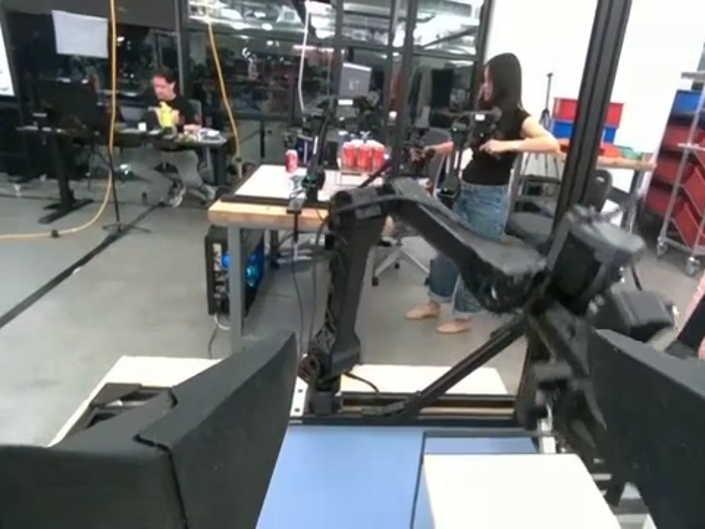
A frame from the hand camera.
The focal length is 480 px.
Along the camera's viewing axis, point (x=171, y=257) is 12 ft out.
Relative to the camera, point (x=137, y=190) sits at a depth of 15 ft.
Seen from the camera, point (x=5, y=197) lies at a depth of 15 ft.
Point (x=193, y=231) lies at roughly 13 ft from the camera.
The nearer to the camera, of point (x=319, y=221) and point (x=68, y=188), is point (x=319, y=221).
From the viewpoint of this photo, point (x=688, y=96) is 12 ft away.
